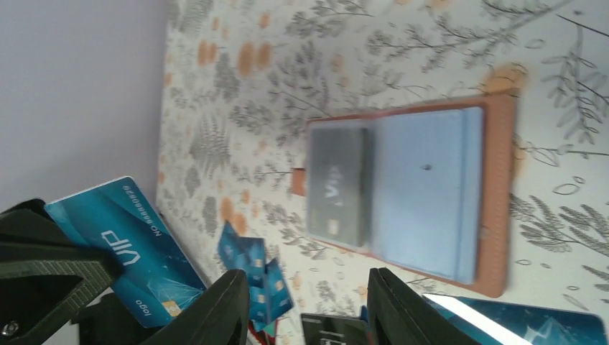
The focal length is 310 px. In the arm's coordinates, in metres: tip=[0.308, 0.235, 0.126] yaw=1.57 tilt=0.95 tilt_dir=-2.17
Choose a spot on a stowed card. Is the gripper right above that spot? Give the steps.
Stowed card: at (337, 185)
Going straight down, the gripper lands at: (468, 241)
Offset right in the picture ≈ -0.091 m
Offset up in the picture ≈ 0.030 m
Picture right, in the arm's axes = (cos(yaw), sin(yaw)) = (cos(1.57), sin(1.57)) = (0.001, 1.000)
Picture up, in the arm's axes = (-sin(yaw), cos(yaw)) = (-1.000, 0.001)
Move = offset right * picture right + offset up * picture up = -0.091 * (0.001, 1.000) + 0.030 * (-1.000, 0.001) = (-0.030, -0.091) m
New position = tip + move = (0.308, 0.235) + (-0.030, -0.091) = (0.278, 0.144) m
Length of the move = sqrt((-0.030)^2 + (-0.091)^2) = 0.096 m
Lined up (within 0.02 m)? 0.096 >= 0.02, so no
